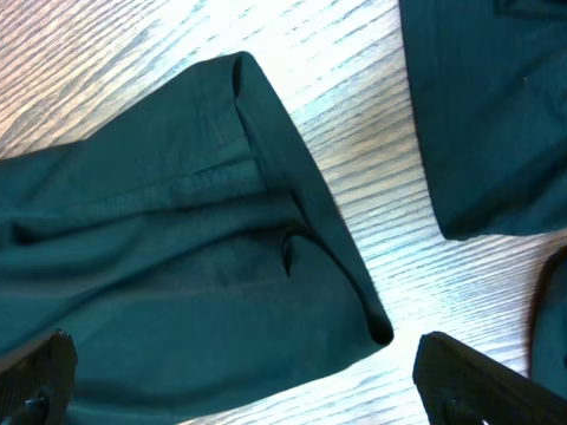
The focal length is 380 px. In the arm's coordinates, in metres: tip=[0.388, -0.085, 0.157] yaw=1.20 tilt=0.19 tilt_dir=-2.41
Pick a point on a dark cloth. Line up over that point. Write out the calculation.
Dark cloth: pixel (151, 237)
Spot straight below the gripper: (288, 182)
Offset right in the picture ≈ -0.095 m
Offset up in the picture ≈ -0.046 m
Picture right, in the arm's axes = (cos(yaw), sin(yaw)) = (cos(1.20), sin(1.20)) = (0.362, 0.932)
Picture up, in the arm's axes = (-sin(yaw), cos(yaw)) = (-0.932, 0.362)
Move = offset right * picture right + offset up * picture up = -0.095 * (0.362, 0.932) + (-0.046) * (-0.932, 0.362) = (0.008, -0.105) m
New position = tip + move = (0.388, -0.085) + (0.008, -0.105) = (0.396, -0.190) m
Distance to move = sqrt(0.008^2 + (-0.105)^2) = 0.105 m
Lined up already (within 0.02 m)? 0.105 >= 0.02, so no
